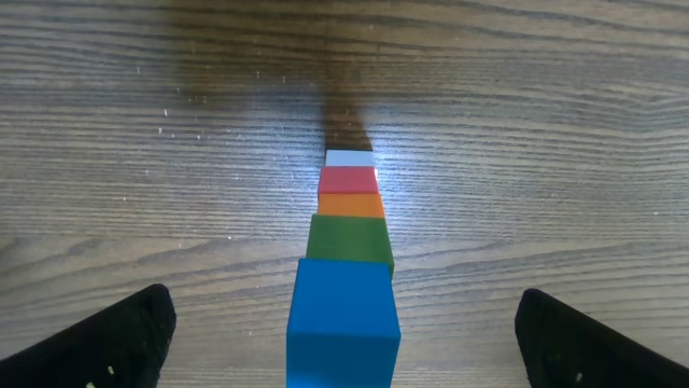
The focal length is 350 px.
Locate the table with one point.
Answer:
(162,128)

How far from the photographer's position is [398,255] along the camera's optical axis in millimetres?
225

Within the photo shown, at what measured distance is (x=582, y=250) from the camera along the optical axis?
224 mm

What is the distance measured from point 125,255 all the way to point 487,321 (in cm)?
25.0

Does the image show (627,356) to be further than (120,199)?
No

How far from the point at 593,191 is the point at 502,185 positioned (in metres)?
0.06

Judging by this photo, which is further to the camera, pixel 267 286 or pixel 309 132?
pixel 267 286

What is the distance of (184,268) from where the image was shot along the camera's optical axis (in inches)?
9.01

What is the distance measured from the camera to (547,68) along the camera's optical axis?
176 millimetres

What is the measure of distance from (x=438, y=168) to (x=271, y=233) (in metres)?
0.11

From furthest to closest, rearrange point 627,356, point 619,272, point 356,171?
point 619,272, point 356,171, point 627,356

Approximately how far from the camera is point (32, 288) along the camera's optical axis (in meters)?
0.24

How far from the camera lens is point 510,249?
22.3cm

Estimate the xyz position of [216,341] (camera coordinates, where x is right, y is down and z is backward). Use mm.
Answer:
(-93, 106, -258)

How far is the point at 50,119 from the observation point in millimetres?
185

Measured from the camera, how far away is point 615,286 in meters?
0.24

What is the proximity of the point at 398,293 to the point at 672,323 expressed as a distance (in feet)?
0.67

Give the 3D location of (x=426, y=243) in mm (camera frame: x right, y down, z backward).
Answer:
(53, 28, -221)
